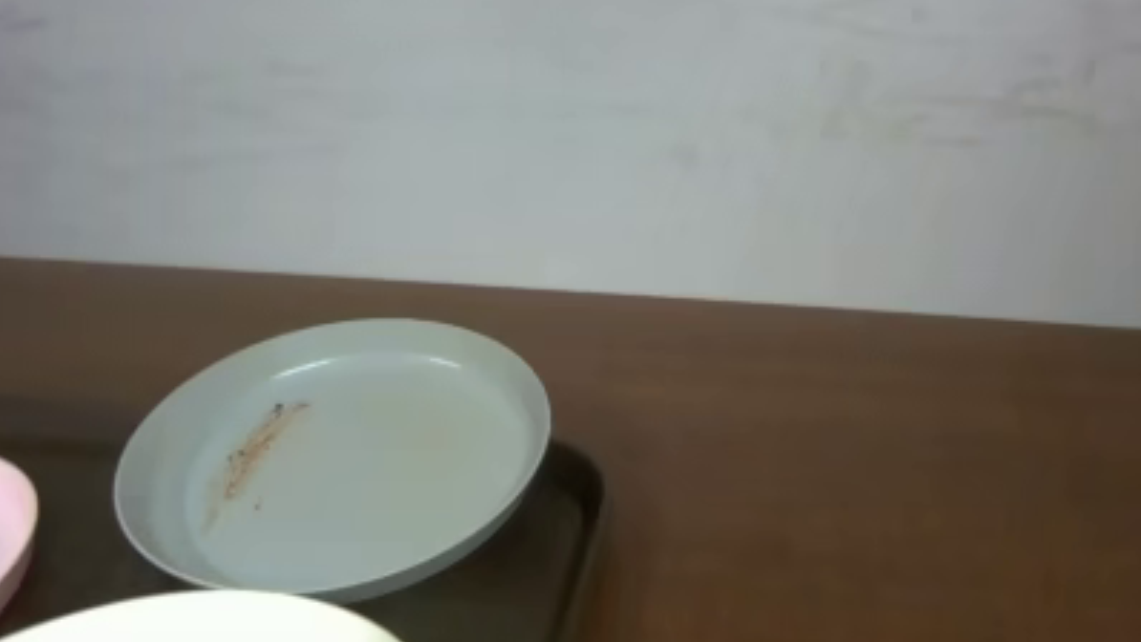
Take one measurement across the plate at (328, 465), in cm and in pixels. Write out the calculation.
Physical span ≈ 18.5 cm
Edges: (121, 461), (537, 461)
Apparent span = 537 − 121 = 416 px
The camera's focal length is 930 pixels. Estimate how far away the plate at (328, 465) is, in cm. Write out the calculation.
Distance = focal length × physical span / apparent span = 930 × 18.5 / 416 = 41.4 cm
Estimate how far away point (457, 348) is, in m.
0.486
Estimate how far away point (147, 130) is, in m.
0.648
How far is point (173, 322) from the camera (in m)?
0.607
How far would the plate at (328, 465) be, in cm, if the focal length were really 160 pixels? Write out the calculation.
Distance = focal length × physical span / apparent span = 160 × 18.5 / 416 = 7.1 cm
